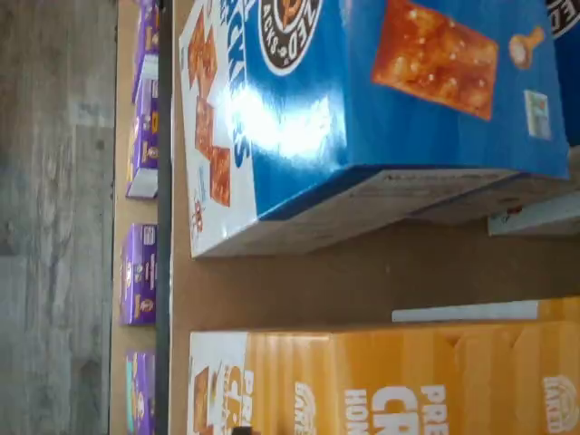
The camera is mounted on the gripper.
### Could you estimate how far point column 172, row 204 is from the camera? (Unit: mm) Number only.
334

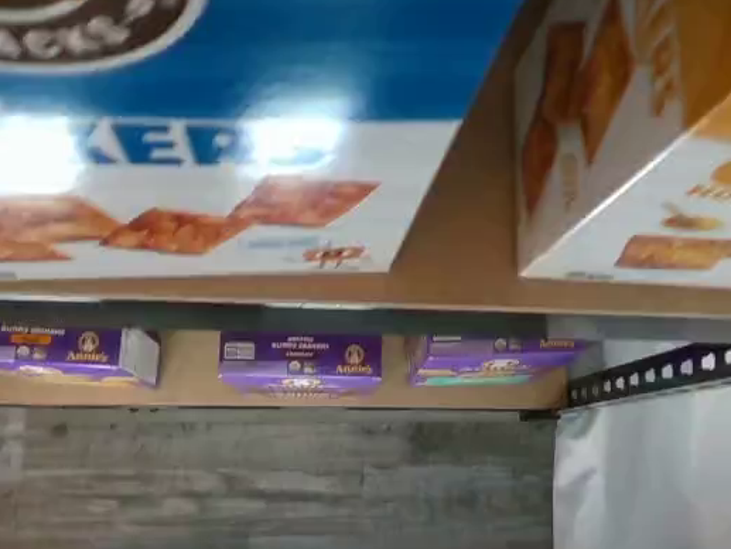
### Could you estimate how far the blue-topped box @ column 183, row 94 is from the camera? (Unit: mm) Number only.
143

